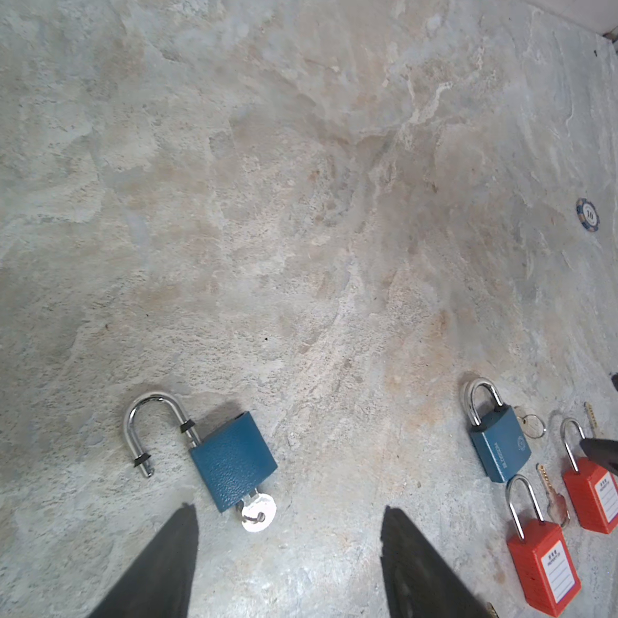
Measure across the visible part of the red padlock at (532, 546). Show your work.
Physical size ≈ 4.3 cm
Endpoints: (511, 554), (563, 535)
Size in pixels = √((563 - 511)² + (554 - 535)²) = 55 px
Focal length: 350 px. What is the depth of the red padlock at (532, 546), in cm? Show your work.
Depth = focal length × physical size / size in pixels = 350 × 4.3 / 55 = 27.4 cm
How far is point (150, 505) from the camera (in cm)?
17.9
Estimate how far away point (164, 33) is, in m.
0.239
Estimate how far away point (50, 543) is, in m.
0.160
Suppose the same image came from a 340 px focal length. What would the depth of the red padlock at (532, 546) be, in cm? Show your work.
Depth = focal length × physical size / size in pixels = 340 × 4.3 / 55 = 26.6 cm
